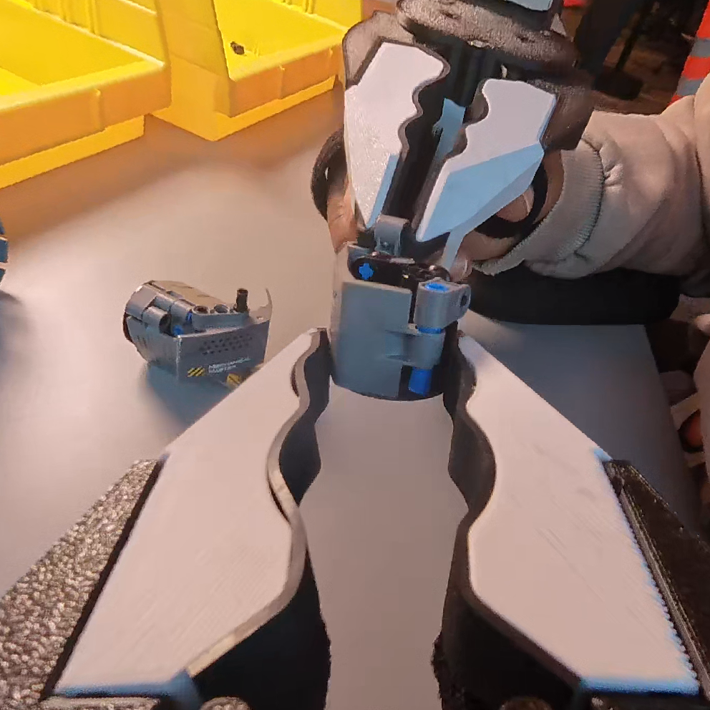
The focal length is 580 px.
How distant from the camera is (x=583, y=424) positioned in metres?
0.30

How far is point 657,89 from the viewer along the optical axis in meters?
3.67

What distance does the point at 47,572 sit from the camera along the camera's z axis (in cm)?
7.7

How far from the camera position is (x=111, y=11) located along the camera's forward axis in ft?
1.30

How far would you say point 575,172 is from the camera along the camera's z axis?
12.21 inches

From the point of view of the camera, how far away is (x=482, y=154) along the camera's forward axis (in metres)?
0.17

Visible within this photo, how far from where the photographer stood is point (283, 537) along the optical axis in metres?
0.08

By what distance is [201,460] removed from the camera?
0.10 meters

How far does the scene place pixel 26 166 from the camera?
0.36m
